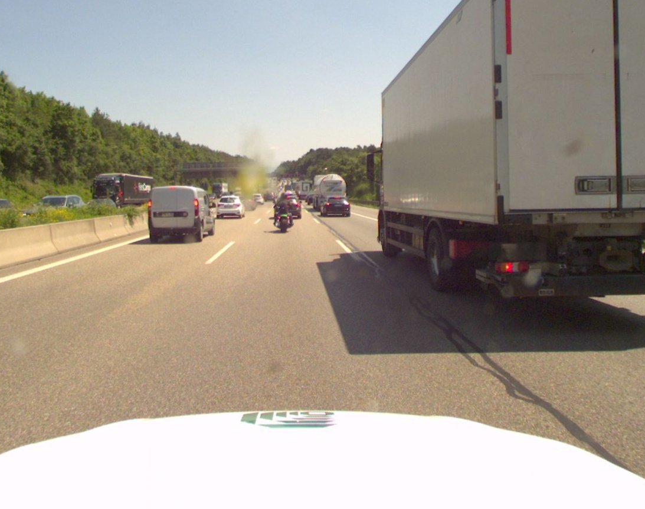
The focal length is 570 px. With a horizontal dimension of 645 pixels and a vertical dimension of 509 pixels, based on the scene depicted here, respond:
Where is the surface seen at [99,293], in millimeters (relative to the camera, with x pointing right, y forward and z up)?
(-3596, 9073, -607)

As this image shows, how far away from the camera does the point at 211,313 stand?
749 cm

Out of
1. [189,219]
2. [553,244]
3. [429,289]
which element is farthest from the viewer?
[189,219]

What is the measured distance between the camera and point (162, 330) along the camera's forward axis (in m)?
6.59

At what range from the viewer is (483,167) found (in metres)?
6.50

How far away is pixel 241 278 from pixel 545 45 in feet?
21.6

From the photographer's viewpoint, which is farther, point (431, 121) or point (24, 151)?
point (24, 151)

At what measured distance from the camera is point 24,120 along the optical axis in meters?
74.9

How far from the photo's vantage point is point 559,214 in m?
5.95

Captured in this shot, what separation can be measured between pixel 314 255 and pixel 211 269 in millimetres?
3508

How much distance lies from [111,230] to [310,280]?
1261cm

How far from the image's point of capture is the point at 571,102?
586 cm

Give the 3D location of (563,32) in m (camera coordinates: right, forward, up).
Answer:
(2.44, 5.80, 2.23)

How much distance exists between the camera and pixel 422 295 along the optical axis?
8.73 meters

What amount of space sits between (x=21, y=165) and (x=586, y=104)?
75.7 metres

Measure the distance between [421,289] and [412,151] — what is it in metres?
2.53

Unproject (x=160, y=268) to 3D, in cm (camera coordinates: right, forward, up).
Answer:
(-344, 1199, -28)

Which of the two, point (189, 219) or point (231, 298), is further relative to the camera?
point (189, 219)

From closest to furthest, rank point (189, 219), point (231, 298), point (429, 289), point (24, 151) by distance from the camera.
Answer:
point (231, 298) → point (429, 289) → point (189, 219) → point (24, 151)

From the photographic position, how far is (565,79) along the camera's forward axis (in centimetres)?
583

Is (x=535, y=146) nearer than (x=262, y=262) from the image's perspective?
Yes

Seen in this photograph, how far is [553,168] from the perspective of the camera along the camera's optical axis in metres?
5.89

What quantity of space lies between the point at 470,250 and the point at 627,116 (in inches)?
104
